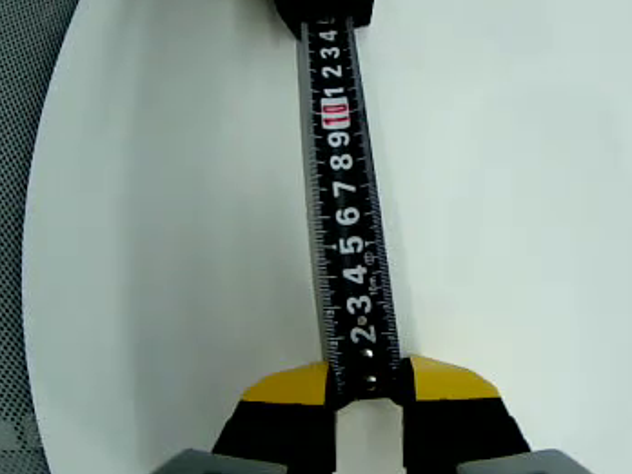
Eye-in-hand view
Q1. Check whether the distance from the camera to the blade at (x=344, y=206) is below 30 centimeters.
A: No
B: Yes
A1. B

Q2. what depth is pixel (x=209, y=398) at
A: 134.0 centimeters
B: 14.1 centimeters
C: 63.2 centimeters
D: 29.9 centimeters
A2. B

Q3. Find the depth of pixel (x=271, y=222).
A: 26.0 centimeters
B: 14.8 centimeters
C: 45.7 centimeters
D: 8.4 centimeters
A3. B

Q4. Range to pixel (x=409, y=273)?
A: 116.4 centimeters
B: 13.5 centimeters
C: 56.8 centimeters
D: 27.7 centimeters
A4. B

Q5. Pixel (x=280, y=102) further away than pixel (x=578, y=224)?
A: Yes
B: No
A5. A

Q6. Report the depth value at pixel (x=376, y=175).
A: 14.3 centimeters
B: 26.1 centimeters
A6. A

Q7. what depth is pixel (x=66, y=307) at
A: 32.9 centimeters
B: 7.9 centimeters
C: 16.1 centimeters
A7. C

